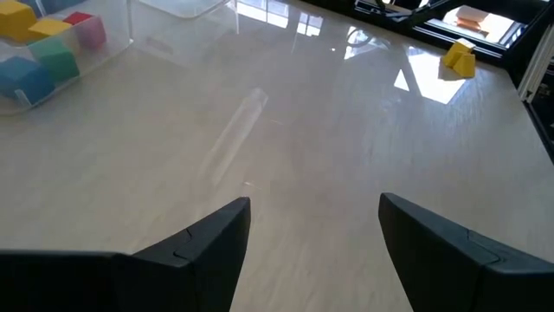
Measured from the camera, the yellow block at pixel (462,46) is 49.7 cm away.
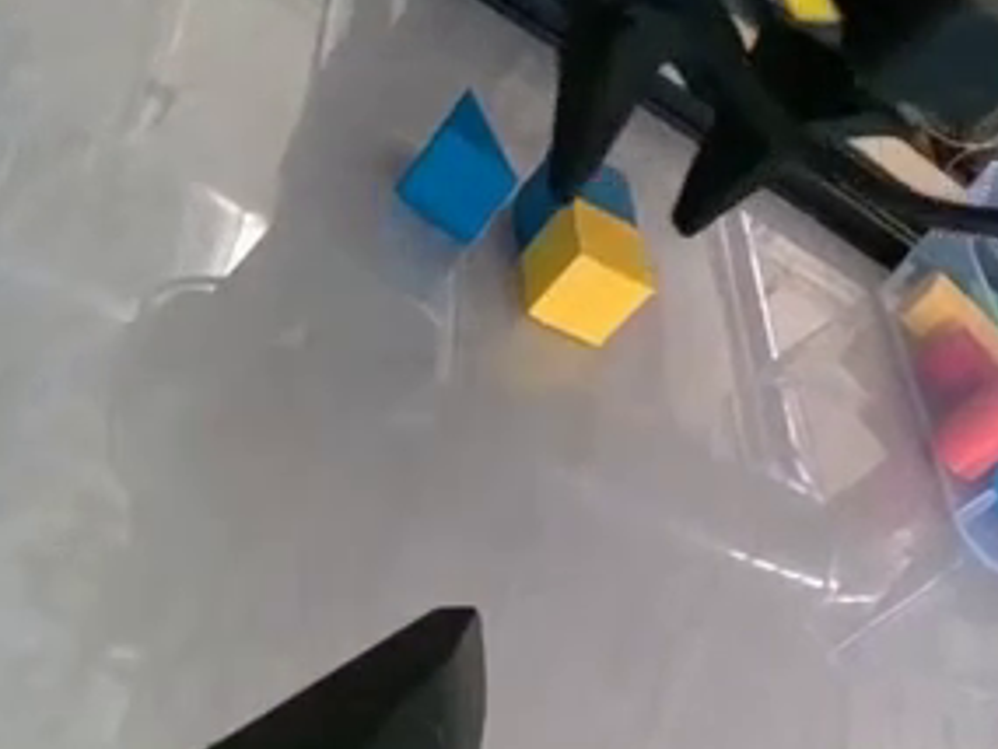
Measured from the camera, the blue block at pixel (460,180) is 35.6 cm away.
